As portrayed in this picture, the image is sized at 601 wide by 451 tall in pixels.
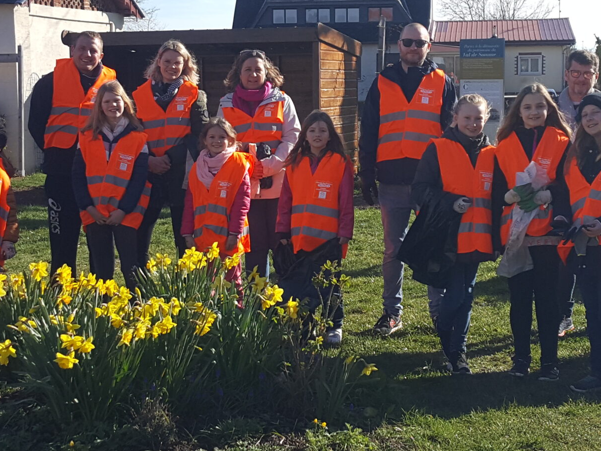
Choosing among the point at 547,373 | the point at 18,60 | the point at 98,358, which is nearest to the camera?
the point at 98,358

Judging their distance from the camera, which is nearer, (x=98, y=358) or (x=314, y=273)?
(x=98, y=358)

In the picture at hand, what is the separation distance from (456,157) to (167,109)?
6.49ft

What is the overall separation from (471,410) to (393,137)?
232 centimetres

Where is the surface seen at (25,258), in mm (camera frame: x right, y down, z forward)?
(-2734, 328, 10714)

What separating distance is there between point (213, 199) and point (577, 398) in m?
2.46

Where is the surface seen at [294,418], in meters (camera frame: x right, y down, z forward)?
(-0.03, 0.94, 5.26)

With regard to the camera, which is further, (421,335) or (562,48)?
(562,48)

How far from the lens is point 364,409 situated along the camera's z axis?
5.48m

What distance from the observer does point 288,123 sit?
731 cm

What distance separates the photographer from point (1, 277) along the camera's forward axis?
551 centimetres

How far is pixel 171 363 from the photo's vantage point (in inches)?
199

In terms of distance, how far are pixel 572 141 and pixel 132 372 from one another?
9.95 ft

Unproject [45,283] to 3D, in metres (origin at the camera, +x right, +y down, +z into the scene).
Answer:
(-1.36, 0.31, 5.73)

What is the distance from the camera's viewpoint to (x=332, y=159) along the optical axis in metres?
6.90

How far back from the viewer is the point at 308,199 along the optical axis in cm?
690

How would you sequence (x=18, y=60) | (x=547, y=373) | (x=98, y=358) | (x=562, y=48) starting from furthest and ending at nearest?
(x=562, y=48) → (x=18, y=60) → (x=547, y=373) → (x=98, y=358)

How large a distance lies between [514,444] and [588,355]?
2.01 meters

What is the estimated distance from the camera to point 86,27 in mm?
26435

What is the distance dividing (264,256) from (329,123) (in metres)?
0.99

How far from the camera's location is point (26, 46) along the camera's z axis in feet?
75.1

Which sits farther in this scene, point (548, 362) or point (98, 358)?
point (548, 362)

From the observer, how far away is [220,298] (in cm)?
551
